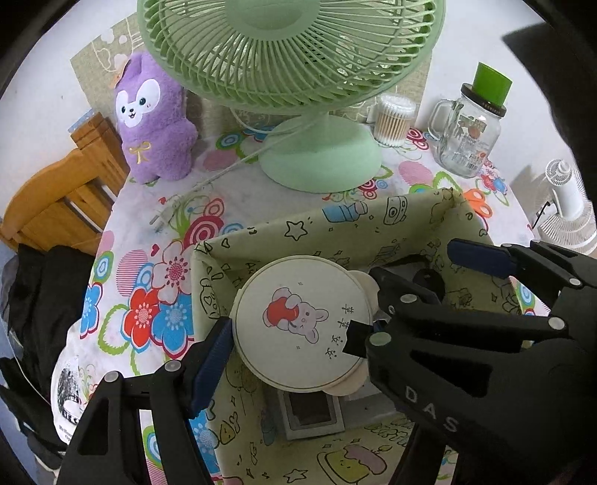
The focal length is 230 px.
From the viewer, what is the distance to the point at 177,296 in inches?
8.56

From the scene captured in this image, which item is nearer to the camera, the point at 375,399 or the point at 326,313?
the point at 326,313

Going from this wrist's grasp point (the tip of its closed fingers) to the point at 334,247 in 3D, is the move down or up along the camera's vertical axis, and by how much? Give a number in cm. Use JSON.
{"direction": "up", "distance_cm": 4.4}

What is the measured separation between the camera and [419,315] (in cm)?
7.5

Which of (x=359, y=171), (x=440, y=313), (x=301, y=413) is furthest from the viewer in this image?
(x=359, y=171)

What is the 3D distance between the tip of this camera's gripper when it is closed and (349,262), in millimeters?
67

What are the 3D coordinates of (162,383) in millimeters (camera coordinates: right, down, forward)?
(-48, 43, 61)

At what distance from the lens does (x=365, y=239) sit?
154mm

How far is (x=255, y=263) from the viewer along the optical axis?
0.150 meters

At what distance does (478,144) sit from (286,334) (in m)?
0.341

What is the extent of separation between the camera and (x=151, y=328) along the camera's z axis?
0.662 feet

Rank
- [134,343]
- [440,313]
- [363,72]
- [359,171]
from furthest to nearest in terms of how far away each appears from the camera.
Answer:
[359,171] > [134,343] > [363,72] > [440,313]

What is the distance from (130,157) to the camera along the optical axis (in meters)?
0.246

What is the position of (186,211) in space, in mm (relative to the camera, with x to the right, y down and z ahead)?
(-150, -65, 270)

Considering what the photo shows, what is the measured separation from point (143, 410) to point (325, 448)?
0.194m

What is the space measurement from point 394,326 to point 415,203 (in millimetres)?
94

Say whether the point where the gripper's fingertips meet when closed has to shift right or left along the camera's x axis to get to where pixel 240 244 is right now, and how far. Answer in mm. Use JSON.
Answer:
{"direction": "left", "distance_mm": 36}

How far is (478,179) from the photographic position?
0.283 meters

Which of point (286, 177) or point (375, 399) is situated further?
point (286, 177)

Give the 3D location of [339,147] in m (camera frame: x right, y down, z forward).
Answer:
(0.051, -0.150, 0.275)

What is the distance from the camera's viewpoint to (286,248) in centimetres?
14.1

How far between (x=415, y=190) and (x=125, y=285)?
0.396 m

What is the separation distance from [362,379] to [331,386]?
0.054ft

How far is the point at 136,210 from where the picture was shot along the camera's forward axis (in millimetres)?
280

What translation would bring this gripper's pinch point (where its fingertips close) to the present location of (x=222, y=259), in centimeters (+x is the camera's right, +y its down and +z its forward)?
(-4.9, -3.5, 0.7)

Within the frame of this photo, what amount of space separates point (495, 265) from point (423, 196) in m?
0.067

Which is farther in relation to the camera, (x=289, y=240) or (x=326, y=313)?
(x=289, y=240)
